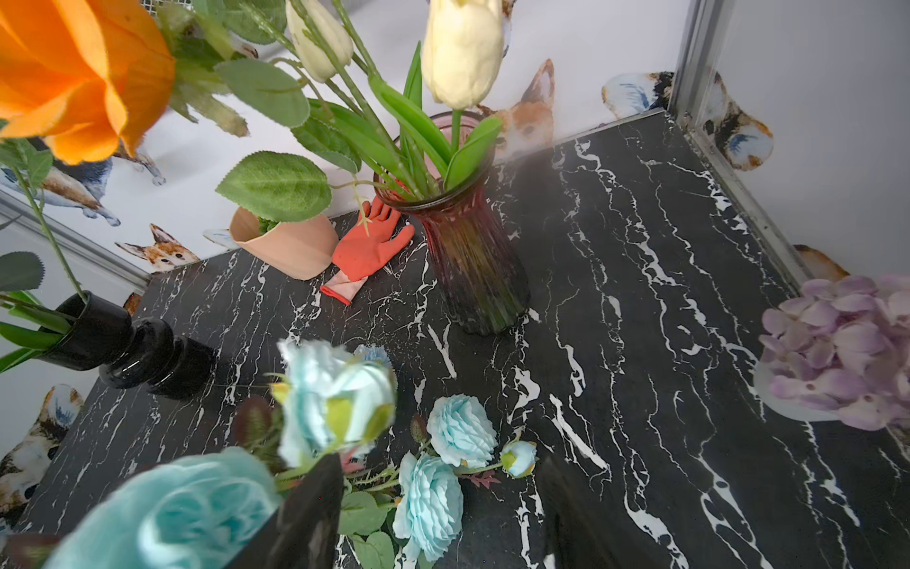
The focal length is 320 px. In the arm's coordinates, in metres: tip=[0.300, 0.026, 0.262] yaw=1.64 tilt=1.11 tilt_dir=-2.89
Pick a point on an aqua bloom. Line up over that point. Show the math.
Aqua bloom: pixel (431, 506)
Going straight down, the gripper lands at: (542, 510)
Offset right in the image ~ -0.083 m
Offset up in the image ~ 0.001 m
Image right, in the arm's axes = (cos(yaw), sin(yaw)) = (cos(1.64), sin(1.64)) = (-0.069, 0.998)
Image up, in the arm's axes = (-sin(yaw), cos(yaw)) = (-0.998, -0.069)
Move = offset right * image right + offset up * image up = -0.083 * (-0.069, 0.998) + 0.001 * (-0.998, -0.069) = (0.005, -0.083) m
New position = tip + move = (0.300, 0.026) + (0.005, -0.083) = (0.305, -0.057) m
Distance to move = sqrt(0.005**2 + (-0.083)**2) = 0.083 m
Lined up before the move (within 0.02 m)? 0.083 >= 0.02, so no
